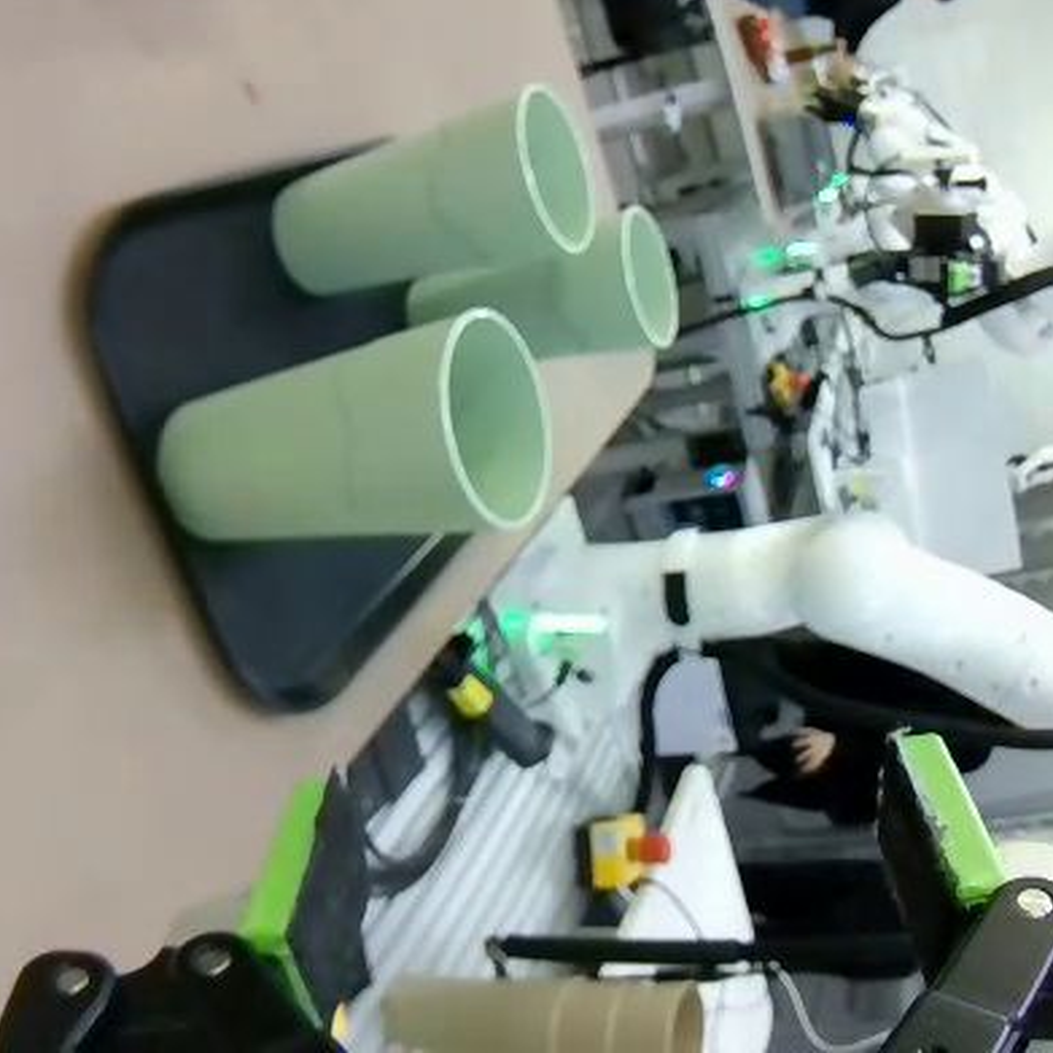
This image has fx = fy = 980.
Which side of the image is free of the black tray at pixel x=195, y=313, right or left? right
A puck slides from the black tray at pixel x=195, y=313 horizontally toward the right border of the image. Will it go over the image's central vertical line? yes
